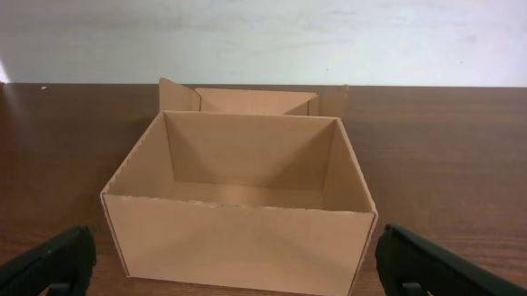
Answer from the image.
1. What is the remaining forward travel for the fingers to reach the box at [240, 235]? Answer in a sentence.
The fingertips would draw even with the box after a forward move of 9.2 cm.
